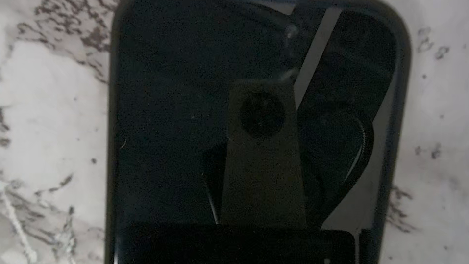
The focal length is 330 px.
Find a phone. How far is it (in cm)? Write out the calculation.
Pixel: (278, 218)
Opposite edges: (107, 227), (381, 239)
Apparent span = sqrt((381 - 107)**2 + (239 - 227)**2) = 274 px
Physical span ~ 8.0 cm
Depth = focal length * physical span / apparent span = 330 * 8.0 / 274 = 9.6 cm
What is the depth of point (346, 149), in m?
0.092
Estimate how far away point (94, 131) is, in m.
0.097
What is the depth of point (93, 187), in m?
0.099
